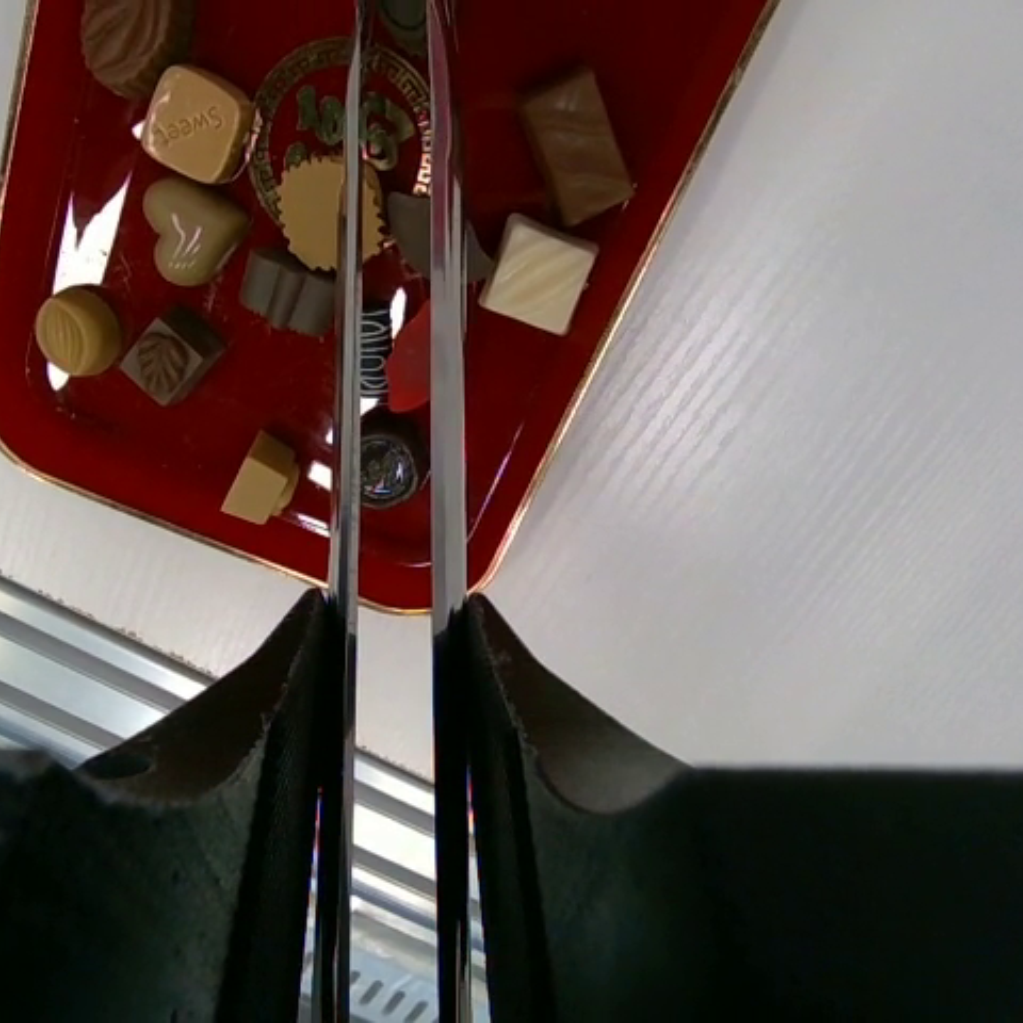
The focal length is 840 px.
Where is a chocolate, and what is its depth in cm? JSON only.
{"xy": [567, 126], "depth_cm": 20.5}
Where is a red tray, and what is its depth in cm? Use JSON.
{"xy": [668, 58], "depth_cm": 21.0}
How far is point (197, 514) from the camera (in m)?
0.26
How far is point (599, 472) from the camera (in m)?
0.26
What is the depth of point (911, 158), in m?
0.22
